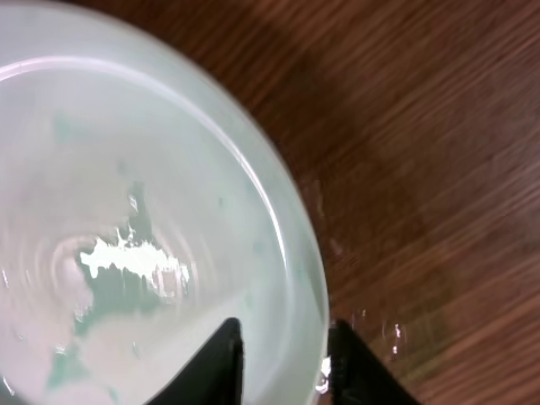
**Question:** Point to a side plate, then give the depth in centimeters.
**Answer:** (98, 225), 13.7 cm

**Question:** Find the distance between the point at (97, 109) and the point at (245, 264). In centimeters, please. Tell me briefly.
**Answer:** Approximately 7.4 cm.

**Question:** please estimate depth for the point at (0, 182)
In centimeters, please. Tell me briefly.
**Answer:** 14.0 cm from the camera.

